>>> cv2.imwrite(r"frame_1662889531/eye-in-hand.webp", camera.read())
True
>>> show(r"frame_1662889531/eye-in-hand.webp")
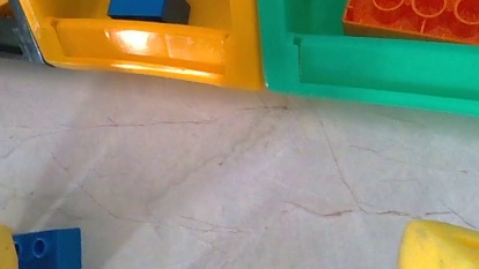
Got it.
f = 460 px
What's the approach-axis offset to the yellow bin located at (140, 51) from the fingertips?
129 millimetres
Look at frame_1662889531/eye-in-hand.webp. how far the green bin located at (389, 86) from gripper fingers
111 millimetres
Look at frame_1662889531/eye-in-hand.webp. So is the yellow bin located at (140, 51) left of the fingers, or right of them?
left
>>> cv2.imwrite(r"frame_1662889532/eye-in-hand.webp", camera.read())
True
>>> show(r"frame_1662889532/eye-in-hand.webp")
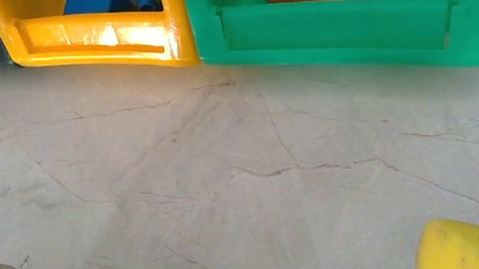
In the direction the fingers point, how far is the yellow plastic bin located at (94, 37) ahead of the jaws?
154 millimetres
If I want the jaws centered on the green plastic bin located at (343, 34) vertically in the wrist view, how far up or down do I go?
up: 6 millimetres
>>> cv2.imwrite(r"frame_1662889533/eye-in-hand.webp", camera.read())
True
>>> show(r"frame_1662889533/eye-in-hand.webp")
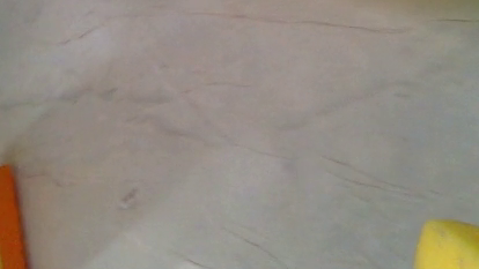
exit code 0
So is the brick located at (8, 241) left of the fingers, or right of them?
left
